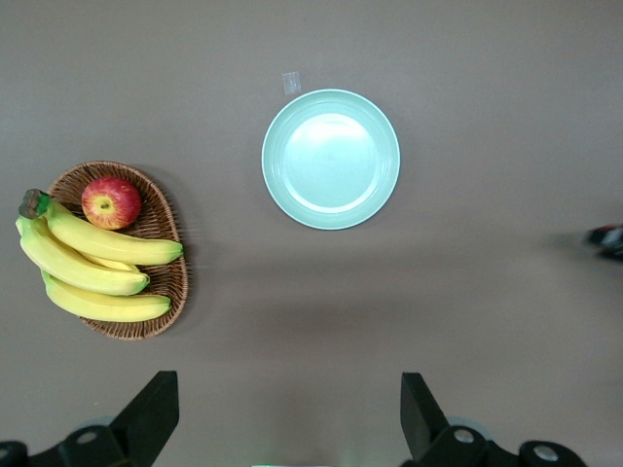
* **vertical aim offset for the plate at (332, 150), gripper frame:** Up 15.6 cm
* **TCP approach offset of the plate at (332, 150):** 40.5 cm
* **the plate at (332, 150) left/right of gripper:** Right
